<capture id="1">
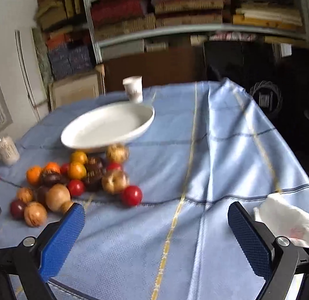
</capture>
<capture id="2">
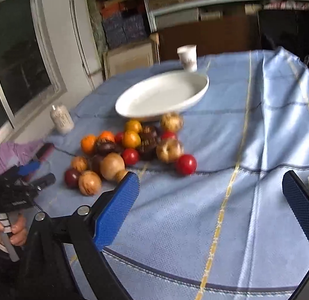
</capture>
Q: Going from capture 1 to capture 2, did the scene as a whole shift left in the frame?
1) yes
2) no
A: 2) no
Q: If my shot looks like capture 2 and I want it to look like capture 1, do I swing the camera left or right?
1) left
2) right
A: 2) right
